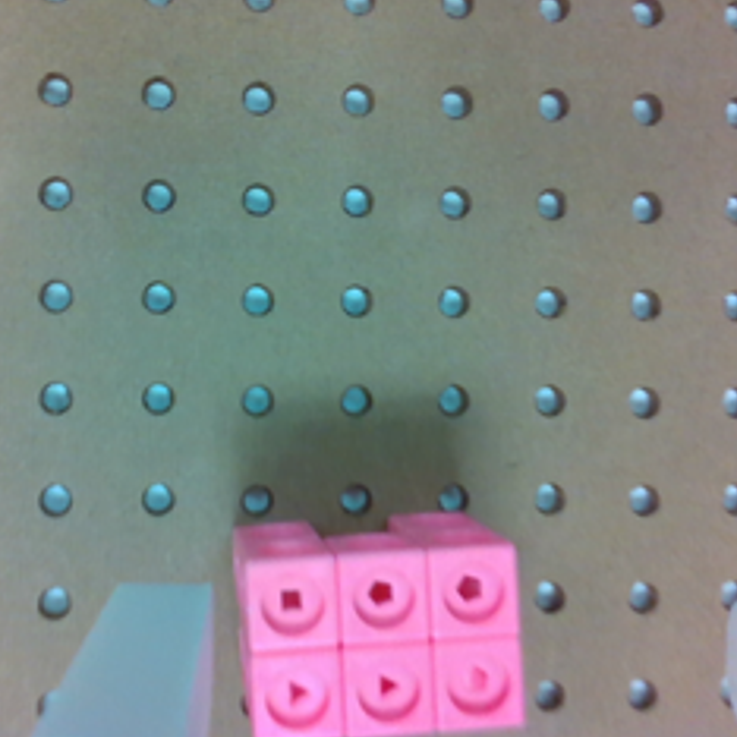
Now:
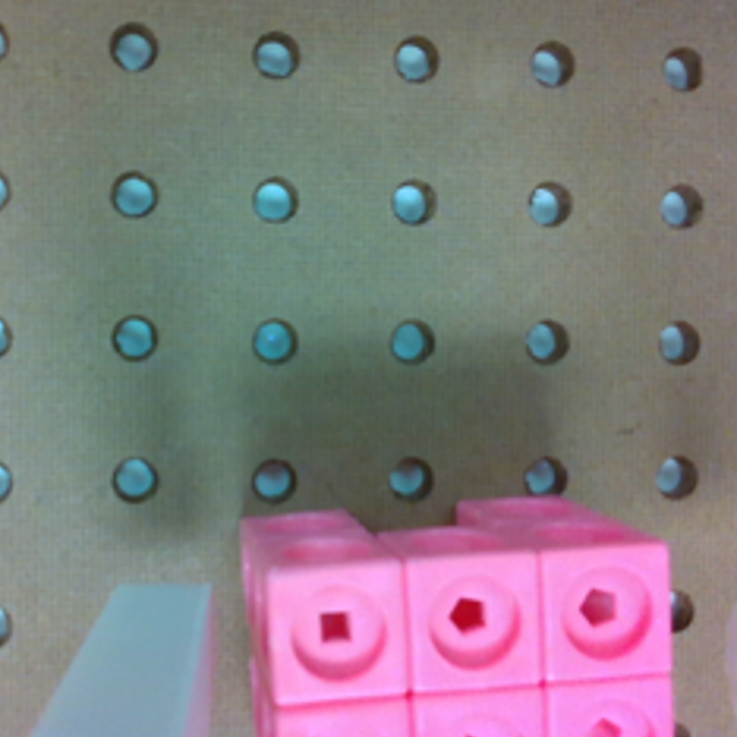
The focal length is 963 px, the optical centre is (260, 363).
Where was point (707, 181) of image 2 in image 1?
[569, 284]
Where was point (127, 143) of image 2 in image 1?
[153, 262]
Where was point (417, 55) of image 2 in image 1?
[359, 196]
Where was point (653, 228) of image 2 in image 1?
[530, 318]
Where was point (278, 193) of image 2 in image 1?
[261, 294]
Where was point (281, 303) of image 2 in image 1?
[262, 373]
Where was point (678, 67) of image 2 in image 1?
[550, 200]
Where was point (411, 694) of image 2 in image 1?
[341, 645]
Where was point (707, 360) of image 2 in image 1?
[571, 414]
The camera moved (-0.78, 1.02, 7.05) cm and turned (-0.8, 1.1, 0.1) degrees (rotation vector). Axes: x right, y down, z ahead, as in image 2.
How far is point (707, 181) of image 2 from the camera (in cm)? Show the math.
Same point in image 1: (569, 284)
Lens distortion: small
With the camera's turn undone = (569, 284) rotated by (0.8, -1.1, -0.1) degrees = (549, 270)
Shift in x = 549 - 707 = -158 px
Pixels from centre = 549 - 260 = 289 px
Depth = (focal length * move right - pixels from centre * move ahead) / shift = (963 * (-0.78) - 289 * 7.05) / (-158) = (-751.14 - 2037.45) / (-158) = -2788.59 / (-158) = 17.6 cm
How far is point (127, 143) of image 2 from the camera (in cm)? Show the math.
Same point in image 1: (153, 262)
Lens distortion: small
With the camera's turn undone = (153, 262) rotated by (0.8, -1.1, -0.1) degrees = (134, 248)
Shift in y = 248 - 143 = 105 px
Pixels from centre = 248 - 363 = -115 px
Depth = (focal length * move down - pixels from centre * move ahead) / shift = (963 * 1.02 - (-115) * 7.05) / 105 = (982.26 - (-810.75)) / 105 = 1793.01 / 105 = 17.1 cm
